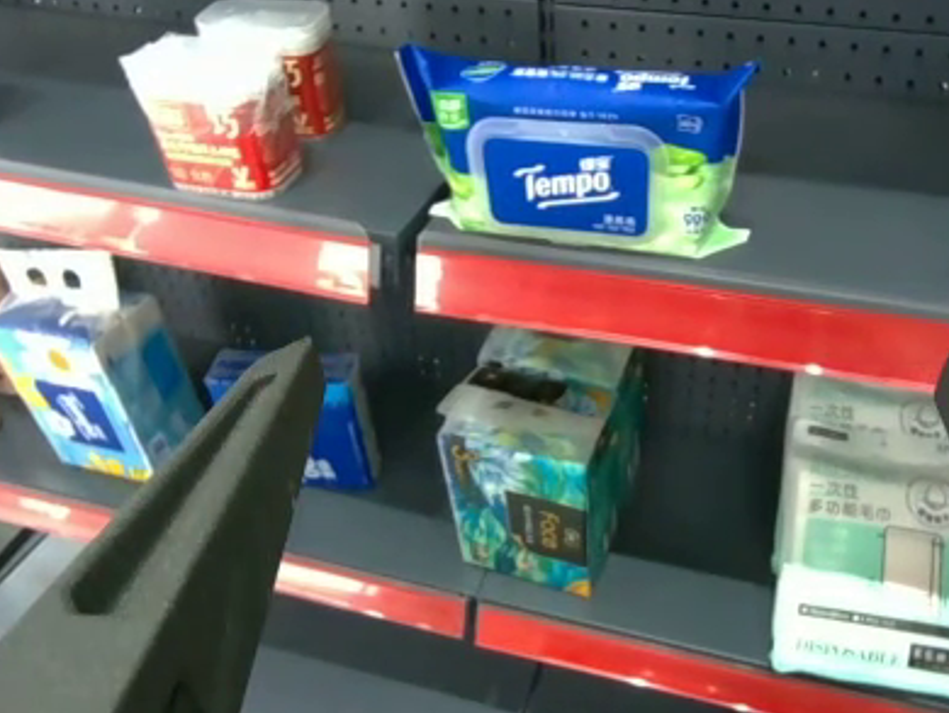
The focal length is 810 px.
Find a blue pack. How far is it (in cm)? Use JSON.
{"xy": [585, 154], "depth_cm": 43.7}
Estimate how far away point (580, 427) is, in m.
0.651
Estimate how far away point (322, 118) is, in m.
0.572
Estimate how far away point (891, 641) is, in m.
0.688
